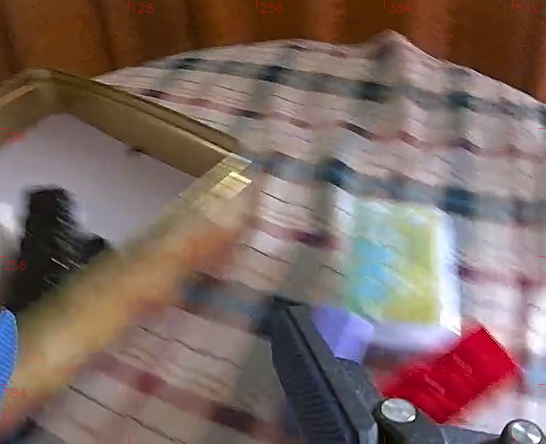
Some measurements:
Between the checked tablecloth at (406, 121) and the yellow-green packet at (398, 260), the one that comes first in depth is the yellow-green packet.
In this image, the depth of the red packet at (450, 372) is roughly 175 mm.
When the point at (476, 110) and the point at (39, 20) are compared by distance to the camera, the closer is the point at (476, 110).
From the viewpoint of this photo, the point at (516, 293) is 225 mm away.
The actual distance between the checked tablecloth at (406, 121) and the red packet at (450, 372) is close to 200 mm.
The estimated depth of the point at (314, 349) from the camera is 100 mm.
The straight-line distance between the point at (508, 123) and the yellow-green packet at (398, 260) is 187 mm.
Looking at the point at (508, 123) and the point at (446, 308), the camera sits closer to the point at (446, 308).
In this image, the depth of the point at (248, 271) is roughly 243 mm.
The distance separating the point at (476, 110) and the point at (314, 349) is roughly 297 mm.
